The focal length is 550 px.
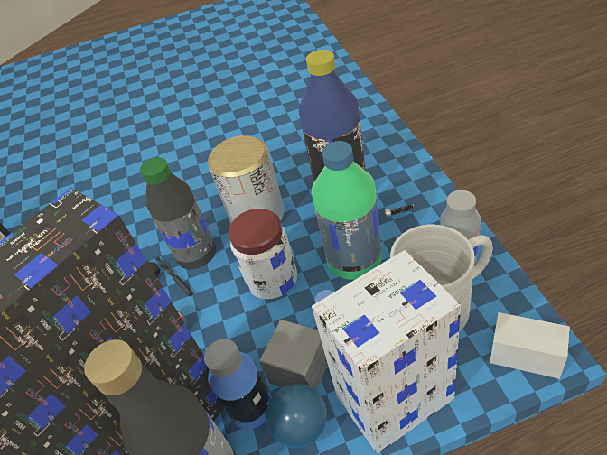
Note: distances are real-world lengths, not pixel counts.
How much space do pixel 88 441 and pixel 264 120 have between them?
578 millimetres

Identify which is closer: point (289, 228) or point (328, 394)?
point (328, 394)

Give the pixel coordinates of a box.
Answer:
(390, 348)

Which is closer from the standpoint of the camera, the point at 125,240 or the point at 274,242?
the point at 125,240

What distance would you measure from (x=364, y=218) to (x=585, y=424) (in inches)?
43.93

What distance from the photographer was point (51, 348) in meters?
0.366

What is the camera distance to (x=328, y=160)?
21.35 inches

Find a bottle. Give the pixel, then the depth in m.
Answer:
(347, 213), 0.566 m

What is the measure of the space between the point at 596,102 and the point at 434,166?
1.751 meters

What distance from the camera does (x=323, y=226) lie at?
1.961ft

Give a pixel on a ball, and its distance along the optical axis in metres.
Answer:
[296, 415], 0.492 metres

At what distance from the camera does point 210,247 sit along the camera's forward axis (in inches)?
27.47

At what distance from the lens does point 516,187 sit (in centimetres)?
191.6

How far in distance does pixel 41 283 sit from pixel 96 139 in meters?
0.642

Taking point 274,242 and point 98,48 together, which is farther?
point 98,48

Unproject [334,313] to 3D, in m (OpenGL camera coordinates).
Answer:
(0.024, -0.066, -0.427)

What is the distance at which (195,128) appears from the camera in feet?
2.969

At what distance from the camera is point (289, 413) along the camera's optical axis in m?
0.494

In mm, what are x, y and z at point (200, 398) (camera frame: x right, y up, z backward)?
(-97, -161, -525)

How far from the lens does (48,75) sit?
3.629 feet
